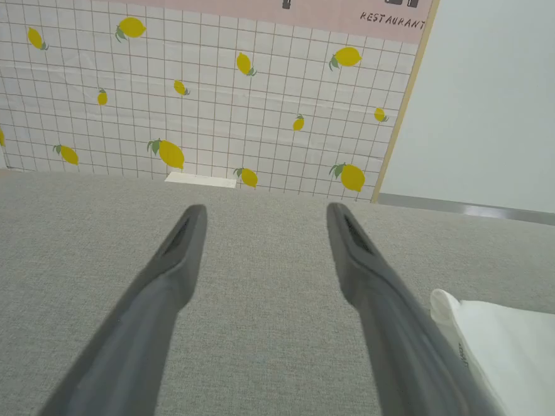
Is the distance from the camera to the surface at (40, 193) greater than the distance to the surface at (316, 71)? Reply YES or NO. NO
camera to the surface at (122, 103) longer than camera to the surface at (166, 203)? Reply YES or NO. YES
how much further back is the surface at (476, 127) compared to the surface at (400, 105)
Give it in m. 0.21 metres
Where along the depth axis is the lemon-patterned panel at (200, 102), counting from the camera (m)? 0.90 metres
How far would I have to move to get from the lemon-patterned panel at (200, 102) to the surface at (400, 105) in a straight line (m)? 0.59 metres
How far from the camera would you say the surface at (120, 1) is (m)? 0.75 metres
Estimate how far the surface at (316, 71) lies from the surface at (166, 203) in the physical scene. Give it in m. 0.64 metres
In three-dimensional space, how far apart are the surface at (122, 103) and the surface at (120, 1) (m)? 0.27 metres
